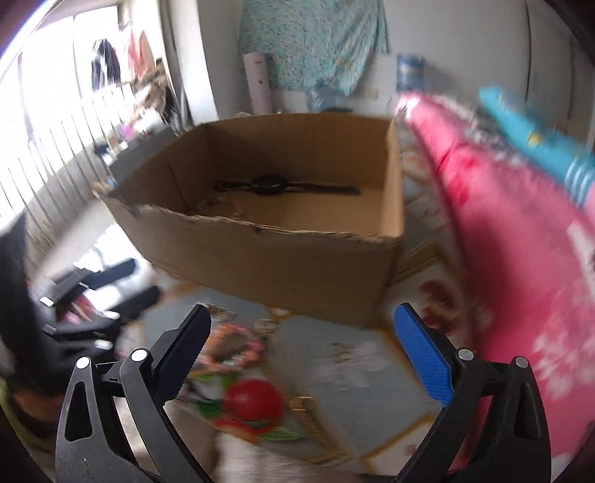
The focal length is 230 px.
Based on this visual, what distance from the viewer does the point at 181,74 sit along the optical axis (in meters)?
1.313

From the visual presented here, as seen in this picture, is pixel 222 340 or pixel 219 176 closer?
pixel 222 340

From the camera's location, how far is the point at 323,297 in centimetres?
17.2

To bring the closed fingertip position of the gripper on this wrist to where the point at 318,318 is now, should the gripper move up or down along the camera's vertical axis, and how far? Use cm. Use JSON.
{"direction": "down", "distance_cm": 3.2}

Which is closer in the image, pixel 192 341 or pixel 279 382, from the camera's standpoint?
pixel 192 341

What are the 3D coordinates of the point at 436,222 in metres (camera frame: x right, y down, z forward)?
(0.181, -0.030, 0.275)

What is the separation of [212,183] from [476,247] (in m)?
0.435

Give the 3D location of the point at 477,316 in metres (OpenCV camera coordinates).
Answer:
(0.214, 0.089, 0.212)

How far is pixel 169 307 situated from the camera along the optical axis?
22.4cm

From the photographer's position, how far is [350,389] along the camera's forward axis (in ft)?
0.516

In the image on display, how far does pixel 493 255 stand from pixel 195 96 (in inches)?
83.96

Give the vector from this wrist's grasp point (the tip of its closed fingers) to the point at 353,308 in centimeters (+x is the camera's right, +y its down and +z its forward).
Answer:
(3.8, 1.4, 4.5)

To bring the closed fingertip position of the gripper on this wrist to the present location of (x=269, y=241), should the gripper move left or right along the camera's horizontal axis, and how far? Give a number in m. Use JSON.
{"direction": "left", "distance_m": 0.023}

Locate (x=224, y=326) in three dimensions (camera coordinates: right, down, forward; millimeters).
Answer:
(-77, 79, 203)

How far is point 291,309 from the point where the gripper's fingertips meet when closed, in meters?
0.082

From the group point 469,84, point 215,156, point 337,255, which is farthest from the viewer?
point 469,84

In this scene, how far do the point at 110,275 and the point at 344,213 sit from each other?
0.288 metres

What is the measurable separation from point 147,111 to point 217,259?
2.053m

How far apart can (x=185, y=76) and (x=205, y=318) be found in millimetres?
2124

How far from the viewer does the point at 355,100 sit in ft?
5.924

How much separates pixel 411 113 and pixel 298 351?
0.800 meters

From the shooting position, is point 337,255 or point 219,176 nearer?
point 337,255

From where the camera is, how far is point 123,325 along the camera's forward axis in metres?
0.114

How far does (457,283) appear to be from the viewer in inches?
8.50

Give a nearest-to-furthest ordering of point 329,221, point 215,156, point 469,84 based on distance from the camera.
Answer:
point 329,221 → point 215,156 → point 469,84

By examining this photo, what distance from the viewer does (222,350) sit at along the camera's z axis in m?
0.189

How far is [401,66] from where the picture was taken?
132.5 cm
